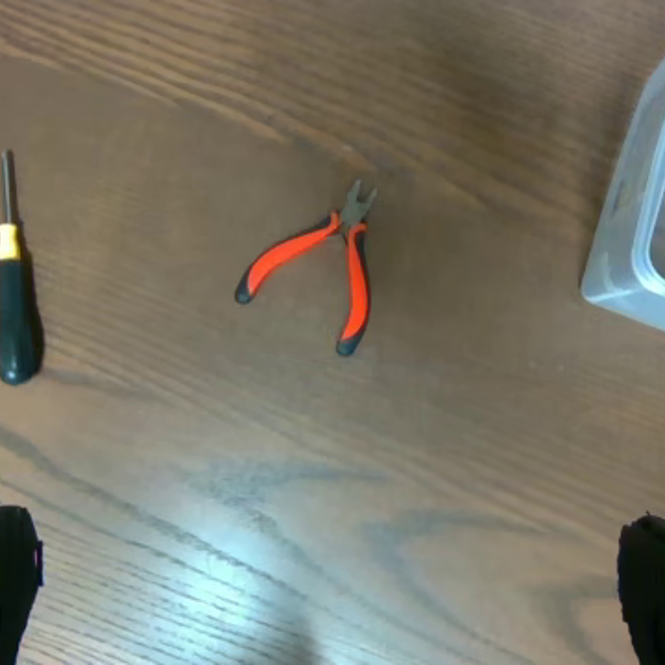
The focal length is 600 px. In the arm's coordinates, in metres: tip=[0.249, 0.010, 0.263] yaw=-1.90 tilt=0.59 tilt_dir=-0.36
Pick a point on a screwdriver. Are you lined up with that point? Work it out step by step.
Screwdriver: at (17, 314)
Going straight down, the gripper lands at: (319, 448)
Gap right in the image ≈ -0.183 m
Gap up in the image ≈ 0.078 m
Image right, in the arm's axes = (cos(yaw), sin(yaw)) = (cos(-1.90), sin(-1.90)) = (-0.323, -0.946)
Image up, in the arm's axes = (-sin(yaw), cos(yaw)) = (0.946, -0.323)
Move = gap right × image right + gap up × image up = -0.183 × (-0.323, -0.946) + 0.078 × (0.946, -0.323) = (0.133, 0.148) m
Target = tip + move = (0.249, 0.010) + (0.133, 0.148) = (0.382, 0.158) m
Distance to move = √(0.133² + 0.148²) = 0.199 m
Lined up (within 0.02 m)? 0.199 ≥ 0.02, so no
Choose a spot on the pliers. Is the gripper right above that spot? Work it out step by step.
Pliers: at (346, 220)
Going straight down, the gripper lands at: (319, 448)
Gap right in the image ≈ 0.015 m
Gap up in the image ≈ 0.141 m
Image right, in the arm's axes = (cos(yaw), sin(yaw)) = (cos(-1.90), sin(-1.90)) = (-0.323, -0.946)
Image up, in the arm's axes = (-sin(yaw), cos(yaw)) = (0.946, -0.323)
Move = gap right × image right + gap up × image up = 0.015 × (-0.323, -0.946) + 0.141 × (0.946, -0.323) = (0.129, -0.060) m
Target = tip + move = (0.249, 0.010) + (0.129, -0.060) = (0.378, -0.050) m
Distance to move = √(0.129² + (-0.060)²) = 0.142 m
Lined up (within 0.02 m)? 0.142 ≥ 0.02, so no
